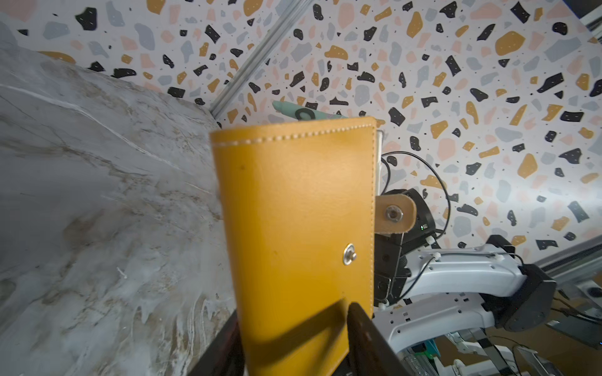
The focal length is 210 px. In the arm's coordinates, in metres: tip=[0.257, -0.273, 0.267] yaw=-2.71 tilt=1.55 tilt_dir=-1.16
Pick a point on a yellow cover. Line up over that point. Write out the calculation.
Yellow cover: at (295, 171)
Spot straight below the gripper: (295, 320)
Gap right in the picture: about -0.048 m
Gap up in the picture: about 0.001 m
Picture right, in the arm's axes = (cos(yaw), sin(yaw)) = (cos(-2.71), sin(-2.71)) = (-0.908, -0.418)
Picture up, in the arm's axes = (-sin(yaw), cos(yaw)) = (0.418, -0.908)
Move = gap right * picture right + gap up * picture up = -0.048 * (-0.908, -0.418) + 0.001 * (0.418, -0.908) = (0.044, 0.019) m
Target = tip + move = (0.257, -0.273) + (0.044, 0.019) = (0.301, -0.254) m
Length of the move = sqrt(0.044^2 + 0.019^2) = 0.048 m
Lined up before moving (within 0.02 m)? 0.048 >= 0.02, so no
